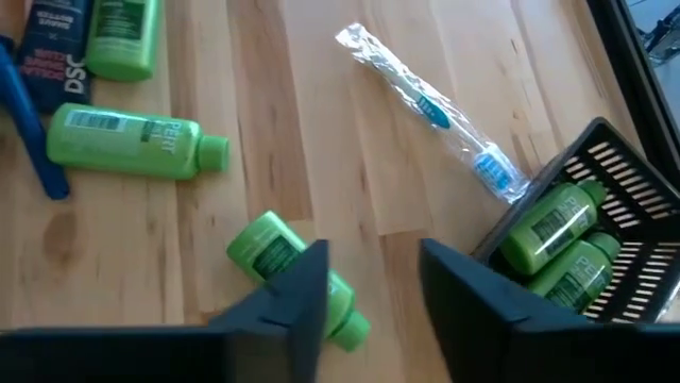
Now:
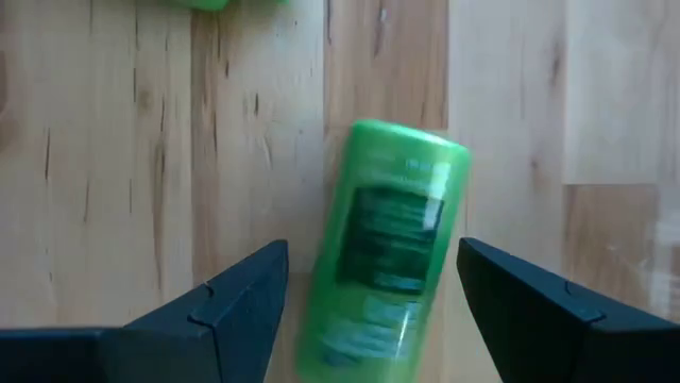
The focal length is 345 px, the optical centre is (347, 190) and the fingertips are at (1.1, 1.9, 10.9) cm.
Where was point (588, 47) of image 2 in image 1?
[376, 167]
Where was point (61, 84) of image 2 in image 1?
[106, 226]
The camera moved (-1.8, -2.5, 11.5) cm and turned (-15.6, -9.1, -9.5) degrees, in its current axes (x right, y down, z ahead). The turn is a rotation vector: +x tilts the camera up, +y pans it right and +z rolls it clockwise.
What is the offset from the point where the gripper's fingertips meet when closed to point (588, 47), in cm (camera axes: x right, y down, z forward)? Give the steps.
In image 1: (376, 167)
Lens distortion: small
Without the rotation = (376, 167) rotated by (15.6, 9.1, 9.5) degrees = (448, 77)
Shift in x = 448 - 588 = -140 px
Pixels from centre = 448 - 347 = 101 px
Depth = (focal length * move right - pixels from centre * move ahead) / shift = (345 * (-1.8) - 101 * 11.5) / (-140) = (-621 - 1161.5) / (-140) = -1782.5 / (-140) = 12.7 cm
Right of the camera ≈ 9.0 cm
Down from the camera ≈ -5.4 cm
Offset = (right, down, depth) - fingertips = (9.0, -5.4, 12.7) - (1.1, 1.9, 10.9) = (7.9, -7.3, 1.8) cm
Between the fingers? no
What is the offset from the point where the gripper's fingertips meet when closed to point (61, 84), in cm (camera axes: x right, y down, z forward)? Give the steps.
In image 1: (106, 226)
Lens distortion: small
Without the rotation = (106, 226) rotated by (15.6, 9.1, 9.5) degrees = (181, 99)
Shift in x = 181 - 61 = 120 px
Pixels from centre = 181 - 347 = -166 px
Depth = (focal length * move right - pixels from centre * move ahead) / shift = (345 * (-1.8) - (-166) * 11.5) / 120 = (-621 - (-1909)) / 120 = 1288 / 120 = 10.7 cm
Right of the camera ≈ -9.0 cm
Down from the camera ≈ -3.4 cm
Offset = (right, down, depth) - fingertips = (-9.0, -3.4, 10.7) - (1.1, 1.9, 10.9) = (-10.1, -5.3, -0.2) cm
Between the fingers? no
